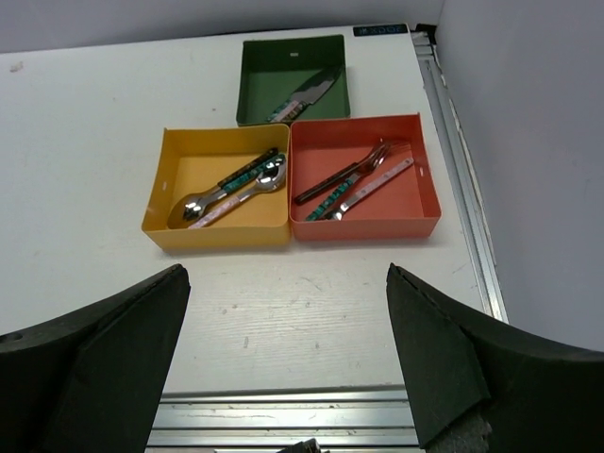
Depth reading at the metal rail seen at [284, 416], in centimeters? Leave out the unit. 43.9
In this picture, how far from the camera is the surface at [487, 130], in centimeters? Leave out the unit. 56.6
Who's closer to the camera, the surface at [541, 198] or the surface at [263, 200]? surface at [541, 198]
Figure out whether the surface at [553, 135] or the surface at [430, 266] is nearer the camera. surface at [553, 135]
depth from camera for the surface at [473, 285]
[centimeters] Leave out the unit. 49.5
Find the distance between the surface at [121, 388] and the camera. [centimeters] Leave out the unit. 9.5
how far away is the metal rail seen at [284, 416] from the surface at [121, 388]
[centimeters] Leave out the unit. 39.0
